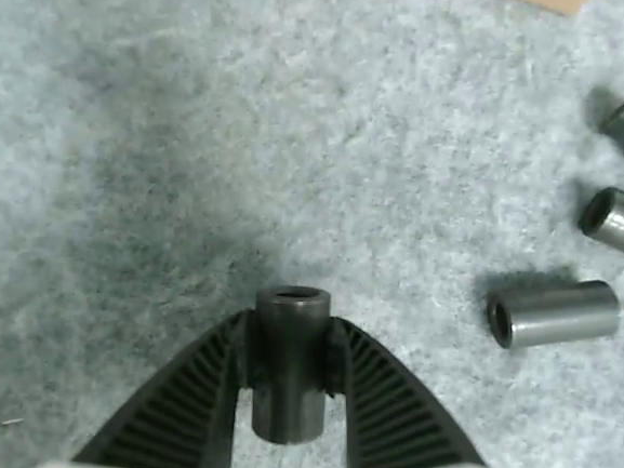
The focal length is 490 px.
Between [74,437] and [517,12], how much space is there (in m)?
0.210

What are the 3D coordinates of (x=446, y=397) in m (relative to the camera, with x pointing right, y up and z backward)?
(0.042, -0.051, -0.151)

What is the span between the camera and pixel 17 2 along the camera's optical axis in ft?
0.589

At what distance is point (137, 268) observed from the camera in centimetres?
15.8

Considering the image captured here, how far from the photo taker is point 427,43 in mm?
181

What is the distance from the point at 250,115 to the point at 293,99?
0.016 meters

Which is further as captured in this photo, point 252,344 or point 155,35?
point 155,35

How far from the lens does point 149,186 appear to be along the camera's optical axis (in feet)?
0.539

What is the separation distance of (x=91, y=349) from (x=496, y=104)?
159 mm

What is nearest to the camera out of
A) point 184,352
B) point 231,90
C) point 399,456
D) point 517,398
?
point 399,456

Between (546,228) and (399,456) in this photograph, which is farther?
(546,228)

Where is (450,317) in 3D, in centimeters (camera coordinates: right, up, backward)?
(4.5, -2.7, -15.7)

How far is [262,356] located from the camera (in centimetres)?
11.7

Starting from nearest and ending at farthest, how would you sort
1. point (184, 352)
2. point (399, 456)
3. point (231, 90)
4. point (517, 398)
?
point (399, 456)
point (184, 352)
point (517, 398)
point (231, 90)

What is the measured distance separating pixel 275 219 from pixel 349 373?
7.1 centimetres

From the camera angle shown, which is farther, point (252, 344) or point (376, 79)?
point (376, 79)

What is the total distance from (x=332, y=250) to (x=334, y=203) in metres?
0.016

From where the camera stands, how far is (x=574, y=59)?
0.180 m

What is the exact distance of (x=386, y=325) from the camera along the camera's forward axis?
0.511 ft

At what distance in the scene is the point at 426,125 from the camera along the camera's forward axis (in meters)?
0.173

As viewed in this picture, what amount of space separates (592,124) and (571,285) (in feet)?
0.204

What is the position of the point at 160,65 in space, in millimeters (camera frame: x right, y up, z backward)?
(-54, 60, -175)

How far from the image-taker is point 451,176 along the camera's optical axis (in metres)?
0.168
